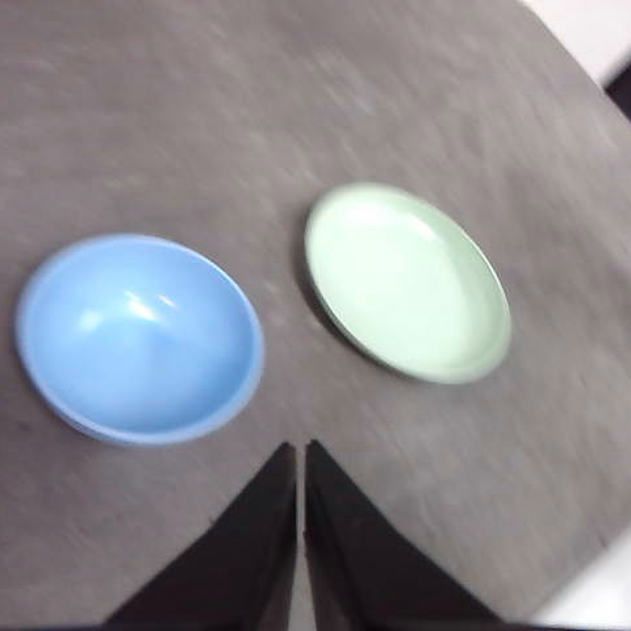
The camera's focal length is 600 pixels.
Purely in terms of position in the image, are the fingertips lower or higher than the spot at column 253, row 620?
In the image, the fingertips appear higher than the spot at column 253, row 620.
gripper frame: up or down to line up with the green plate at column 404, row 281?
It's down in the gripper's frame.
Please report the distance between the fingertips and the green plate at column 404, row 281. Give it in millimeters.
About 428 mm from the green plate at column 404, row 281.
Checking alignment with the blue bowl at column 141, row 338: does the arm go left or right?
It's left for the blue bowl at column 141, row 338.
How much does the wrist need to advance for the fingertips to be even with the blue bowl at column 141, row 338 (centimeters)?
About 25.7 cm along the axis.
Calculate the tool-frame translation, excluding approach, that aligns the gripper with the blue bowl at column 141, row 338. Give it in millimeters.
Move the gripper 106 mm to the left and 80 mm down.
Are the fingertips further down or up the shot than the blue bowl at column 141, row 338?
The fingertips are further down in the shot.
